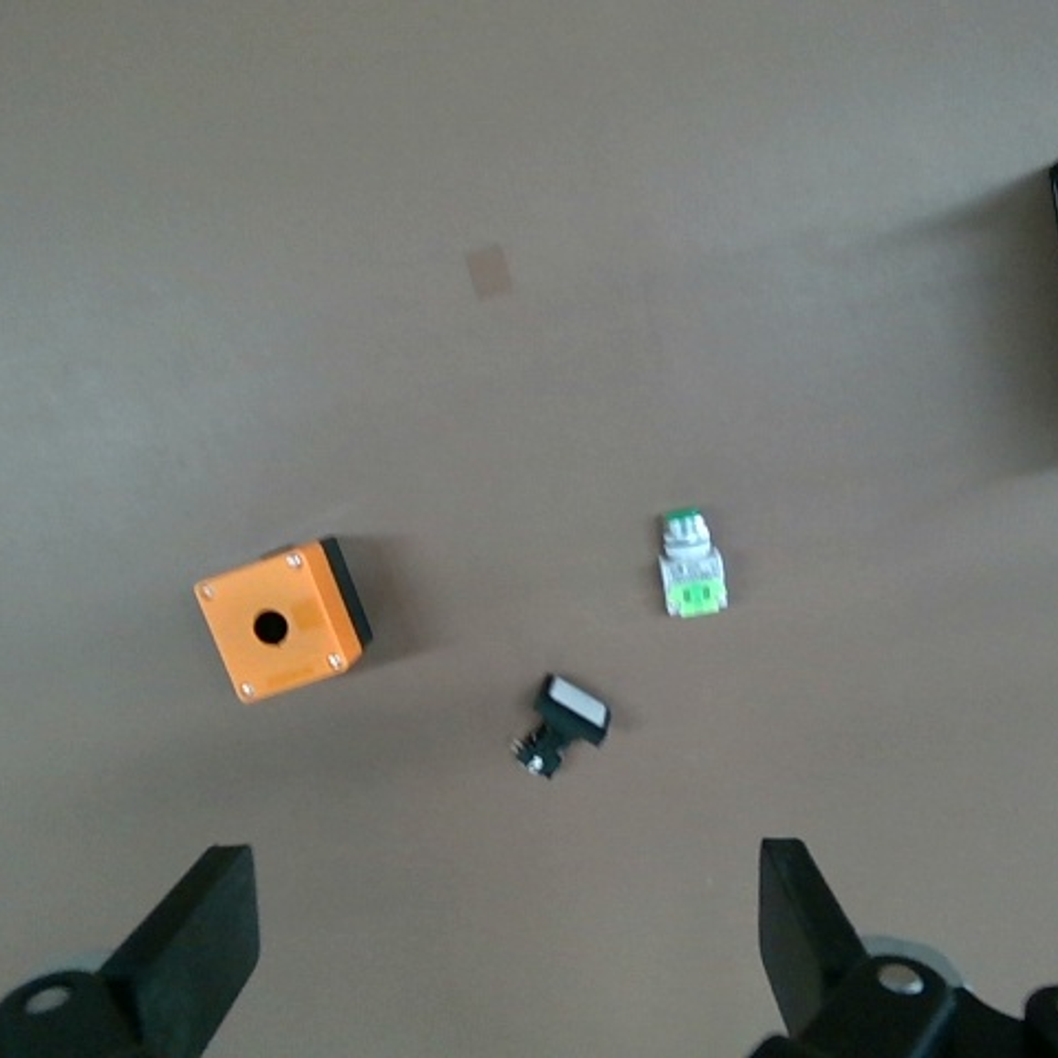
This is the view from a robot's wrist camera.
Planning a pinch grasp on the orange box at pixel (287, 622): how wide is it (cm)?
8.7 cm
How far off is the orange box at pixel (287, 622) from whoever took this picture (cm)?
51.6 cm
